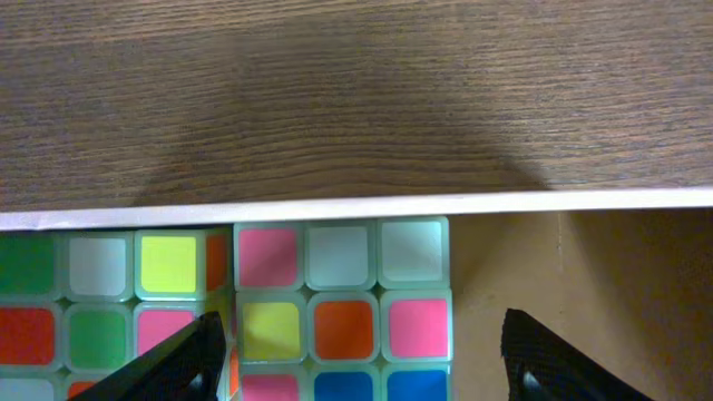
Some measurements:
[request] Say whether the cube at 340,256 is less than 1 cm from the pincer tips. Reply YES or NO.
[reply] NO.
